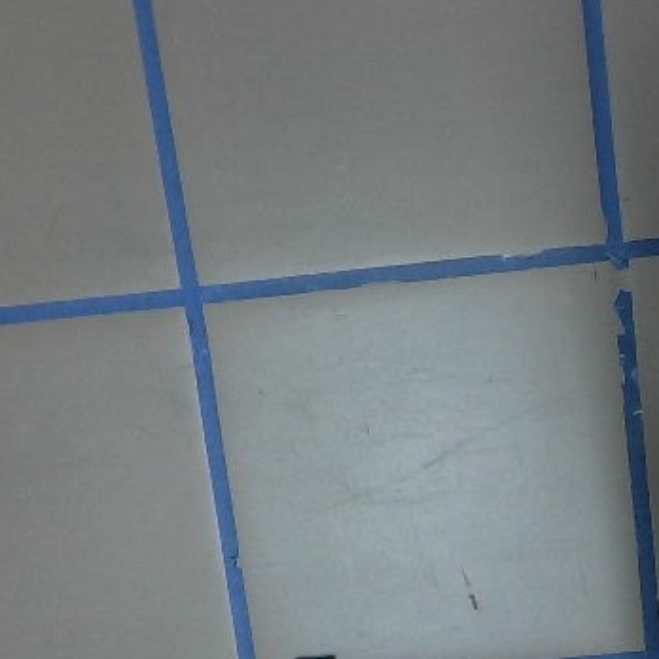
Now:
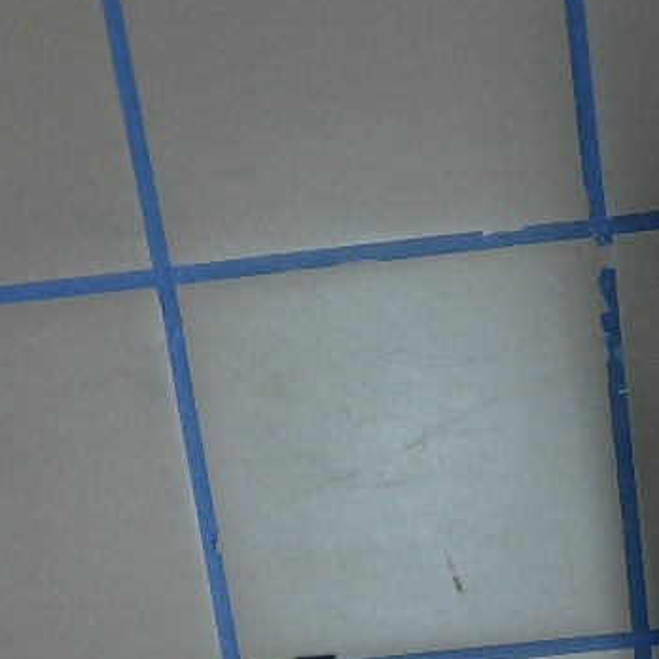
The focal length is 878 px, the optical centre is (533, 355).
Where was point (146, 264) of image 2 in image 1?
[175, 283]
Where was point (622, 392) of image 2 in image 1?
[637, 413]
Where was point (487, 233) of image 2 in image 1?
[507, 257]
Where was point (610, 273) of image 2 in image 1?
[626, 296]
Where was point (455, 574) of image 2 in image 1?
[471, 591]
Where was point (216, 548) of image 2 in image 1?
[237, 563]
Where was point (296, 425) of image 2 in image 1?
[317, 442]
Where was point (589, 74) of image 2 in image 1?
[608, 104]
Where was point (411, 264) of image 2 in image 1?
[433, 285]
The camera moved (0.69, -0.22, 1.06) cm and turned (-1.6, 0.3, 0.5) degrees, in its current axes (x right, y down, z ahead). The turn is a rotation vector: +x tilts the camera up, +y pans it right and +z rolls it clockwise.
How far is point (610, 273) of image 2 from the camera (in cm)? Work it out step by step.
Same point in image 1: (626, 296)
Lens distortion: small
With the camera's turn undone = (626, 296) rotated by (1.6, -0.3, -0.5) degrees = (621, 271)
Shift in x = 621 − 610 = 11 px
Pixels from centre = 621 − 533 = 88 px
Depth = (focal length × move right − pixels from centre × move ahead) ÷ shift = (878 × 0.69 − 88 × 1.06) ÷ 11 = (605.82 − 93.28) ÷ 11 = 512.54 ÷ 11 = 46.6 cm
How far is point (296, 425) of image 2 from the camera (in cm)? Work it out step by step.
Same point in image 1: (317, 442)
Lens distortion: small
With the camera's turn undone = (317, 442) rotated by (1.6, -0.3, -0.5) degrees = (313, 419)
Shift in x = 313 − 296 = 17 px
Pixels from centre = 313 − 533 = -220 px
Depth = (focal length × move right − pixels from centre × move ahead) ÷ shift = (878 × 0.69 − (-220) × 1.06) ÷ 17 = (605.82 − (-233.2)) ÷ 17 = 839.02 ÷ 17 = 49.4 cm
